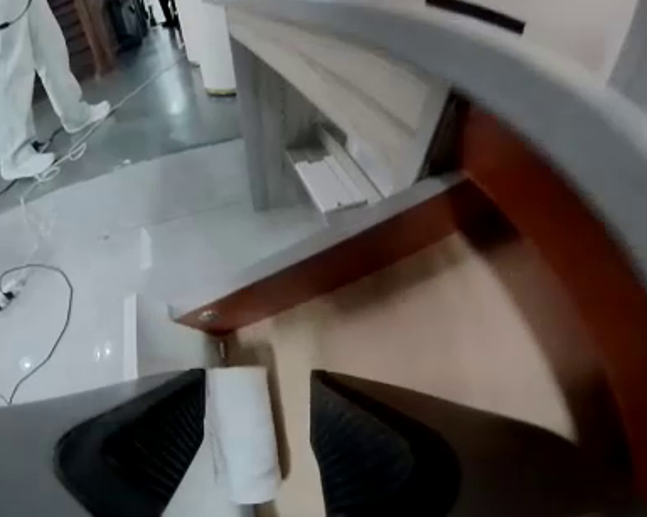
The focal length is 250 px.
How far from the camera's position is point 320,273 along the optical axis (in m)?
0.17

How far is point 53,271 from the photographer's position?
24.28 inches

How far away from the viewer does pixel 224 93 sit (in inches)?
36.33

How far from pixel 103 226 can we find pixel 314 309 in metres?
0.93

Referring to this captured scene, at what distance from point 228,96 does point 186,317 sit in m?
1.09

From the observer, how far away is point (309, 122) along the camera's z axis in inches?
27.05

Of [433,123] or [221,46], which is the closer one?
[433,123]

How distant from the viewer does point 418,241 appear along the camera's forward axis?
0.17 metres

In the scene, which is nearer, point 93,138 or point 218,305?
point 218,305

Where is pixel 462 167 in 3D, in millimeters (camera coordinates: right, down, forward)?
(74, -45, 125)

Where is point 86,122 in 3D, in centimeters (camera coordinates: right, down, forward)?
(-107.2, -65.3, 75.5)

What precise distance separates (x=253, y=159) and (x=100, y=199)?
0.55m

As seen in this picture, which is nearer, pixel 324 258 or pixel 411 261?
pixel 324 258

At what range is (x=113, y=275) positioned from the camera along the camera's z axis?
26.31 inches

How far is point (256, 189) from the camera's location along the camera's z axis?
0.79m

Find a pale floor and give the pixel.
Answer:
[457, 322]

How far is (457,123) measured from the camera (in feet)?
0.36

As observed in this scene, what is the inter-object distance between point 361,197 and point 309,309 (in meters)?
0.46
